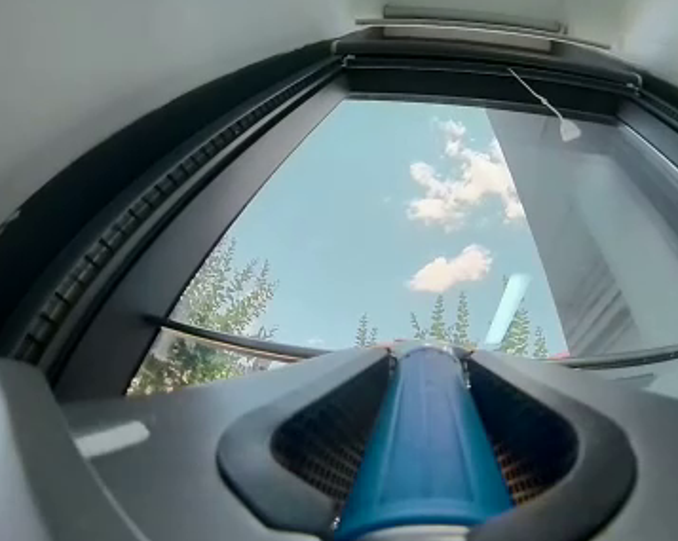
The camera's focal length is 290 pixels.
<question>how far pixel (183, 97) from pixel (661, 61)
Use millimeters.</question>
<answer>around 874 mm</answer>
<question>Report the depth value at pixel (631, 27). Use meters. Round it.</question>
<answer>around 0.30 m</answer>
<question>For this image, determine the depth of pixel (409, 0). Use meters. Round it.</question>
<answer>around 0.81 m</answer>
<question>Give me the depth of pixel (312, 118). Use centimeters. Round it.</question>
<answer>around 43 cm</answer>
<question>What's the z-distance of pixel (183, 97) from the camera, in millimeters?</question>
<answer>around 248 mm</answer>
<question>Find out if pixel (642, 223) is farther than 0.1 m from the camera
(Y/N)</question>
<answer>Y</answer>
